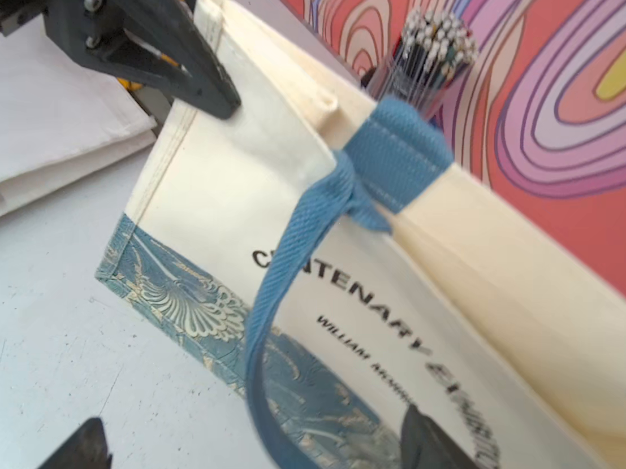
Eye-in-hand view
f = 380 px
**What's the range from the camera to the point at <156, 196>?**
approx. 20.9cm

**does the point at <78, 24> sit further than 6cm away from the lens**
yes

**What's the camera depth reading for the point at <613, 121>?**
approx. 48.1cm

**Given the point at <67, 215> and the point at <68, 417>, return the one farther from the camera.**
the point at <67, 215>

**What's the range from the camera to the point at <142, 120>?**
approx. 40.0cm

